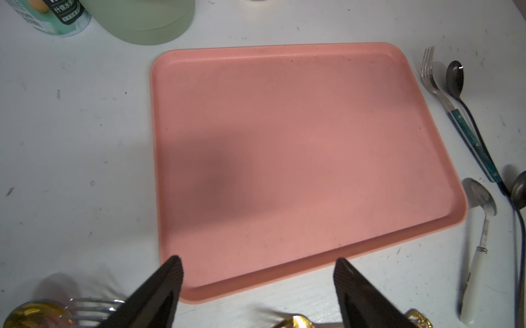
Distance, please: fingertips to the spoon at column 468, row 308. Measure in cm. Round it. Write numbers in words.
thirty centimetres
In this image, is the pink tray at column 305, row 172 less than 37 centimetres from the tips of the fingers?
yes
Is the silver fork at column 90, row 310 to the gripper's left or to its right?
left
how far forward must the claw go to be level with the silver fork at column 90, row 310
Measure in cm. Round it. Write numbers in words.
three centimetres
